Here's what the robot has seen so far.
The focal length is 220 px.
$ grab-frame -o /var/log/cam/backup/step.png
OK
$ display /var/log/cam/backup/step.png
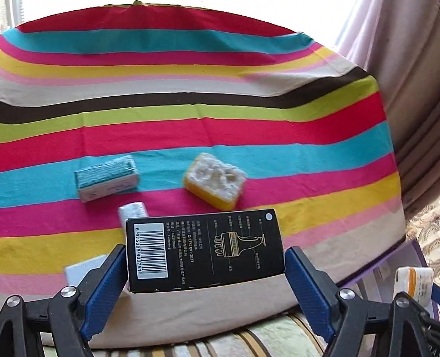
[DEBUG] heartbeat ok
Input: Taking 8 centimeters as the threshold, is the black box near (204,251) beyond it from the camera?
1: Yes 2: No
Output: 1
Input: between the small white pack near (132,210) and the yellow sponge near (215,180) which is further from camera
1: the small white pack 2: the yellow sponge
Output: 2
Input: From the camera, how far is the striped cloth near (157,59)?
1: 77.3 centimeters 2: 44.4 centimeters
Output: 2
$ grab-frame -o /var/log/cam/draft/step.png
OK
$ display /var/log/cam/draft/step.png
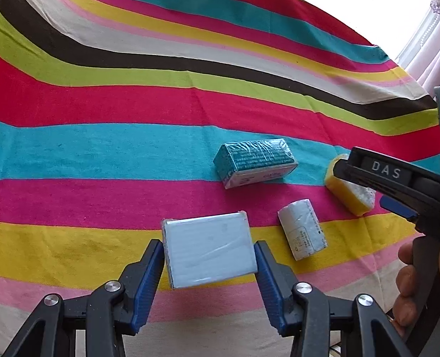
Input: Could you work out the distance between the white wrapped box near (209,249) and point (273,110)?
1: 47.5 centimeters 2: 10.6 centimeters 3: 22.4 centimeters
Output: 3
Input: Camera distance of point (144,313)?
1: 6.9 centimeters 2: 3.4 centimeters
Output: 1
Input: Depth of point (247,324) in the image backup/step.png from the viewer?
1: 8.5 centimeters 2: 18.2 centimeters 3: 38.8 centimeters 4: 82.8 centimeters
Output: 2
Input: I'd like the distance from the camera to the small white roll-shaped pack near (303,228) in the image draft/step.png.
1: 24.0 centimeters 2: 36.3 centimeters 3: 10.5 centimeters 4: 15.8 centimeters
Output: 4
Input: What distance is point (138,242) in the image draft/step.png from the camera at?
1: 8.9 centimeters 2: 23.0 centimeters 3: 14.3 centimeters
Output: 3
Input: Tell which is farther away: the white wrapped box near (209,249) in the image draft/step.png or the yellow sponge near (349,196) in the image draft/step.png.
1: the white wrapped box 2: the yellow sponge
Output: 2
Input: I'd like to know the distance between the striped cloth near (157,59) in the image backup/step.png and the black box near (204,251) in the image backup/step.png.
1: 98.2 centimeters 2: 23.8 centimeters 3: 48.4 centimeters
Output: 3
